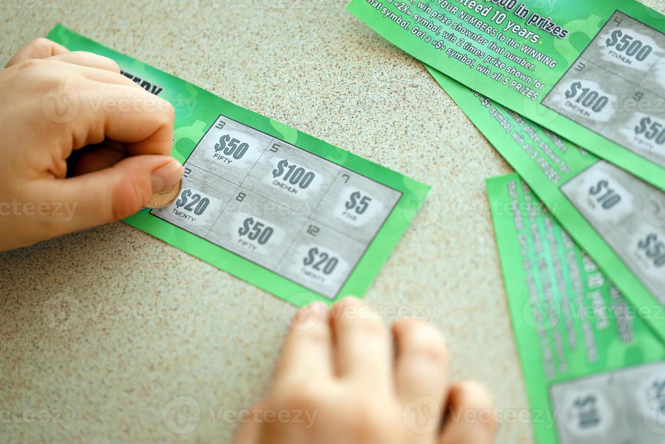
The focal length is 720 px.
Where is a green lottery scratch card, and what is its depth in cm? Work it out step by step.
Pixel: (268, 195)
Edge pixels: (50, 38), (383, 262)
Apparent size = √((383 - 50)² + (262 - 38)²) = 401 px
Real size ≈ 14.8 cm
Distance = focal length · real size / apparent size = 720 · 14.8 / 401 = 26.6 cm
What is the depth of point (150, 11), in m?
0.312
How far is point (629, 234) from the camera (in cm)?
24.8
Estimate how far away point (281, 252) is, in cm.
25.8
